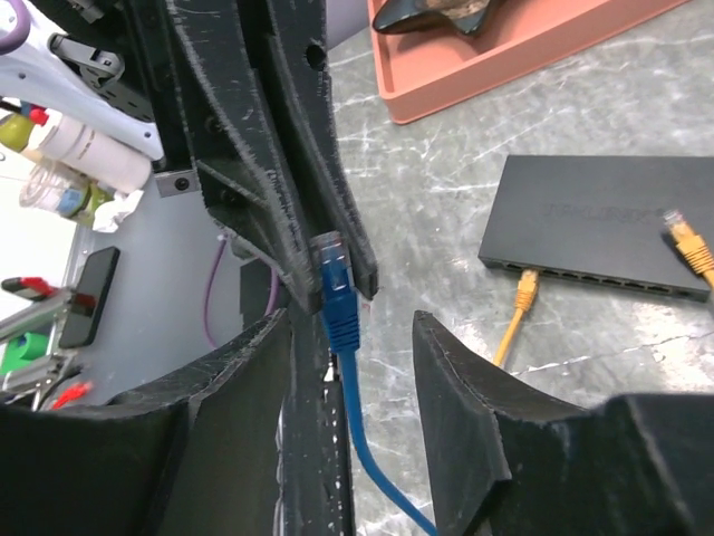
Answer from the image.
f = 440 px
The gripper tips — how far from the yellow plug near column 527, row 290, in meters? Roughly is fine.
approximately 0.24 metres
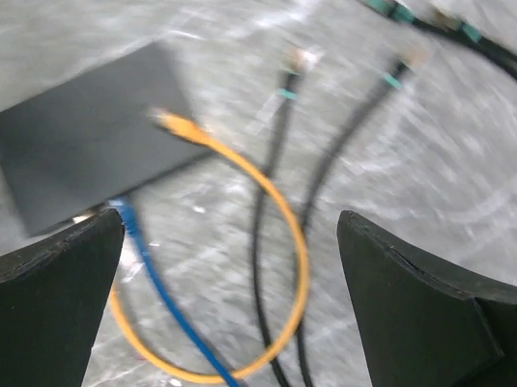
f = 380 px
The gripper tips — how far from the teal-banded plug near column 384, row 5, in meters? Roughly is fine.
approximately 0.27 metres
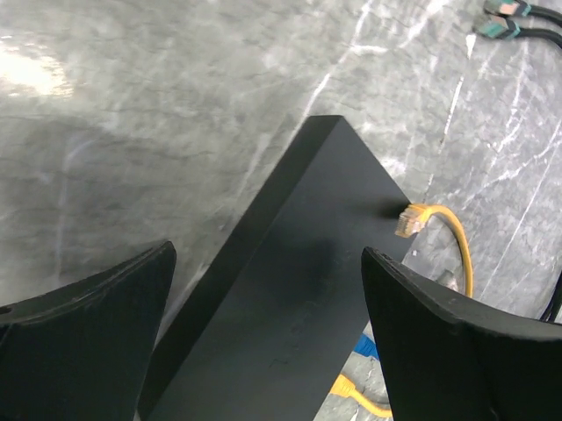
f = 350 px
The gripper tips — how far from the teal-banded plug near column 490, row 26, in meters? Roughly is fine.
approximately 0.25 metres
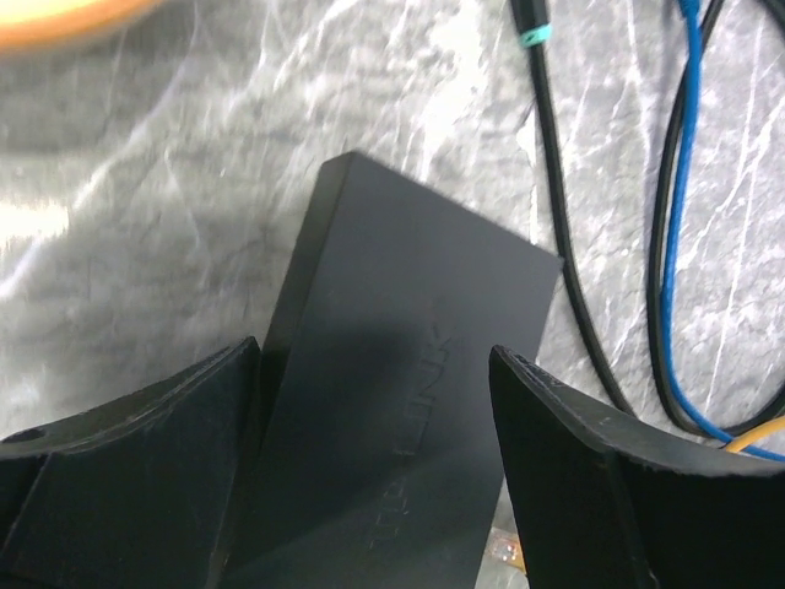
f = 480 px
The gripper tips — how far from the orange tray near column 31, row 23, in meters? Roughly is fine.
approximately 0.12 metres
